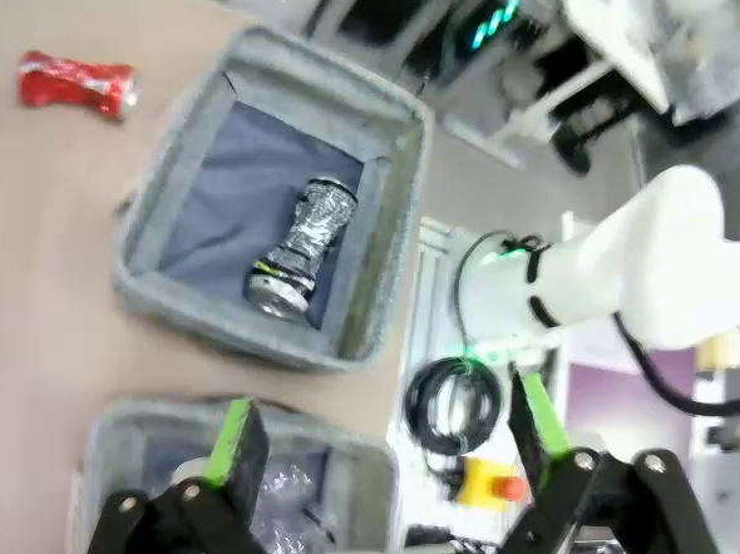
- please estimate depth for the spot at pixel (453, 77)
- Roughly 1.62m.
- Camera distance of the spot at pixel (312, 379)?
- Close to 0.42m.
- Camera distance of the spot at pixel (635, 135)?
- Looks like 2.65m.
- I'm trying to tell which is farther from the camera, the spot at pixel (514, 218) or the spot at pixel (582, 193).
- Probably the spot at pixel (582, 193).
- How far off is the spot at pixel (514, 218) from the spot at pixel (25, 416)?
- Best guess: 1.94m.
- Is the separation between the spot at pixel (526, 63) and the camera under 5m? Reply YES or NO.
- YES
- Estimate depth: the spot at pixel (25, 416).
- Close to 0.28m.
